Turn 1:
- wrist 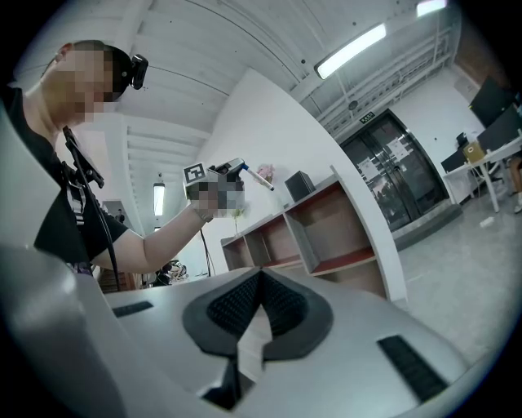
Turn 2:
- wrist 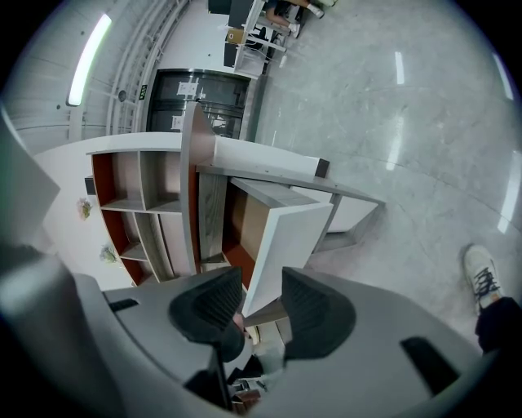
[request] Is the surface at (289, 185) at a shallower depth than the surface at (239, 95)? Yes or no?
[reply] yes
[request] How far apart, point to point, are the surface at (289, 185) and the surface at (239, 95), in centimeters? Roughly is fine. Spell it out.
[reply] three hundred fifty centimetres
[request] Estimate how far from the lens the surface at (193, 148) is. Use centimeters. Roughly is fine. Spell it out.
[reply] fifteen centimetres
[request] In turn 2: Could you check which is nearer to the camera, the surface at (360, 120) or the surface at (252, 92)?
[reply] the surface at (360, 120)
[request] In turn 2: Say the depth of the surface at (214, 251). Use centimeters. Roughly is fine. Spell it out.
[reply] twenty-seven centimetres
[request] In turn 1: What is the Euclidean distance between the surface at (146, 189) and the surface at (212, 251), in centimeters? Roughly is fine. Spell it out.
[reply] two hundred six centimetres
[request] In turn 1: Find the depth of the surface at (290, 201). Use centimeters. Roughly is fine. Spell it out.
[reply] sixty-four centimetres
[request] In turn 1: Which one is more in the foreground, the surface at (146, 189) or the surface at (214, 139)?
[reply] the surface at (214, 139)
